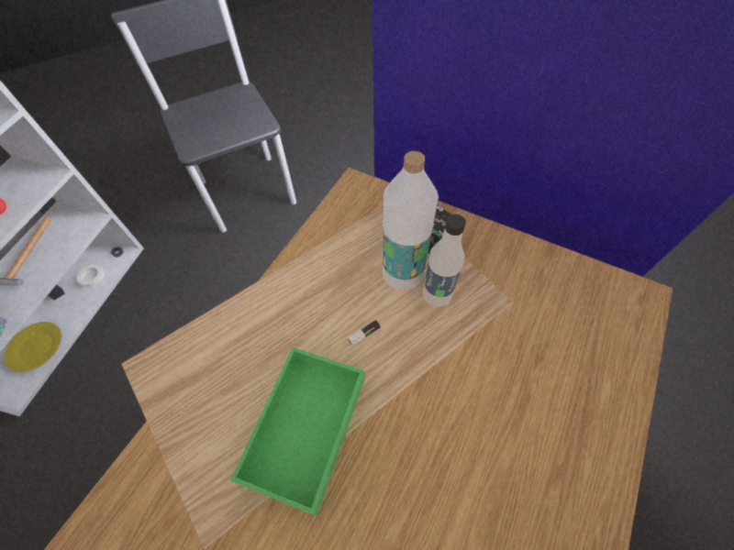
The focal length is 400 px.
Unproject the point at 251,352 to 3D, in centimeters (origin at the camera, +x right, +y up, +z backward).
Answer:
(-21.9, -14.8, -75.6)

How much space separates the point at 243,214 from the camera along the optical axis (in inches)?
80.43

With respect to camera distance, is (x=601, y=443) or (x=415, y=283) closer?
(x=601, y=443)

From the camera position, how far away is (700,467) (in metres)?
1.384

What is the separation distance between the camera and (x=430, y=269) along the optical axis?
71.2 centimetres

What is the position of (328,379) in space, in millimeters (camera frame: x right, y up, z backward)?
(-71, -191, -721)

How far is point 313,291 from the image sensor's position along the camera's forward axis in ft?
2.699

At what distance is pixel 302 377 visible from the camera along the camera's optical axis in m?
0.725

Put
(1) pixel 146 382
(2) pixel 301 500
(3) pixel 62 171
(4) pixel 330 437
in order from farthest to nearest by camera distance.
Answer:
(3) pixel 62 171
(1) pixel 146 382
(4) pixel 330 437
(2) pixel 301 500

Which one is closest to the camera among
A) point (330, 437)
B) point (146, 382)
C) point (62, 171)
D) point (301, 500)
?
point (301, 500)

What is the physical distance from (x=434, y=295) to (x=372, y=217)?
264mm

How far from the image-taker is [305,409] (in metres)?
0.695

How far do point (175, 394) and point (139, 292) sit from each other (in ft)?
4.268

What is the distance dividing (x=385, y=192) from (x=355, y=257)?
24.9cm

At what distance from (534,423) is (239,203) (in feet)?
5.957

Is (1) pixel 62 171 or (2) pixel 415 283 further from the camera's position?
(1) pixel 62 171

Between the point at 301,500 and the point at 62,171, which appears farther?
the point at 62,171

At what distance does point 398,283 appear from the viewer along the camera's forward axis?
80.2cm

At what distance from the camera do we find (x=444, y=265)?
0.676m

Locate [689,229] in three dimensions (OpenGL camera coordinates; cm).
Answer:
(70.1, 9.9, -86.3)

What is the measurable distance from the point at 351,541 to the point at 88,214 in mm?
1752

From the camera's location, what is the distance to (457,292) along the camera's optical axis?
2.669 ft

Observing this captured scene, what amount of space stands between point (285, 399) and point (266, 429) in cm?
5.8
